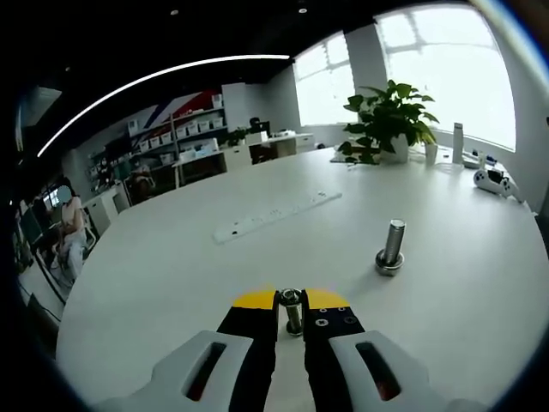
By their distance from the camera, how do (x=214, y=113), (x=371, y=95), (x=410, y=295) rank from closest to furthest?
(x=410, y=295) → (x=371, y=95) → (x=214, y=113)

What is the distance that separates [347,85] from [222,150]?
2.59 m

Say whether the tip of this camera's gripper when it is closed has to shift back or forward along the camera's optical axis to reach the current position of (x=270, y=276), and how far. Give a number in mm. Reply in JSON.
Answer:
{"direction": "forward", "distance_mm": 85}

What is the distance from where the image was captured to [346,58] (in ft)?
7.54

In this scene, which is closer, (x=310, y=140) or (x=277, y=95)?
(x=310, y=140)

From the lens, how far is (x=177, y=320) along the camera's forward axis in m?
0.15

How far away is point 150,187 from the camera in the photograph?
3.32 meters

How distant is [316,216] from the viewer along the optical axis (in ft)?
1.08

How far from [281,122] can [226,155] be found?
8.748 feet

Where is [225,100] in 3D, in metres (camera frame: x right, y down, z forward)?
(-1.787, -3.155, 4.390)

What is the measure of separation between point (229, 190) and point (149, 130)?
5130mm

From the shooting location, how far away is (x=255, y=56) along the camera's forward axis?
8.876 ft

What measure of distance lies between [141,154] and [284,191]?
5.23 meters

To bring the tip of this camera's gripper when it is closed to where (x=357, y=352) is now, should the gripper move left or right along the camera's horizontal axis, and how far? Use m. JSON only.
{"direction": "right", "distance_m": 0.027}

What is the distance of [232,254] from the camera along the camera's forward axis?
26.0 centimetres

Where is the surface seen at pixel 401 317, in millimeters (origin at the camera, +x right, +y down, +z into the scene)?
(111, 104, 124)

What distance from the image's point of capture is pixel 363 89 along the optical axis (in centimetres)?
226.1

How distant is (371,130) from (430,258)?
0.53 metres

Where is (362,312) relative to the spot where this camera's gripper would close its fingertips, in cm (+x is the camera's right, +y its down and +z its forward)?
(7.7, 5.0, 2.0)

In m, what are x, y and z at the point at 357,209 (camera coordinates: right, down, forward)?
(0.136, 0.002, 0.329)

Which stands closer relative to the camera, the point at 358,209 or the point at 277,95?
the point at 358,209

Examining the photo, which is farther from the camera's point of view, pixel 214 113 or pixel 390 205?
pixel 214 113

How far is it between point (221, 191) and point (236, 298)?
44.1cm

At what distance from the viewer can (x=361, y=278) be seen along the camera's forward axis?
0.18m

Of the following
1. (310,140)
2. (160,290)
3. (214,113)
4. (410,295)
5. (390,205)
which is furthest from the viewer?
(214,113)

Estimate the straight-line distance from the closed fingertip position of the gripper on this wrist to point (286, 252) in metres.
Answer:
0.12

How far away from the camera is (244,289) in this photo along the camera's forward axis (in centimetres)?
19.4
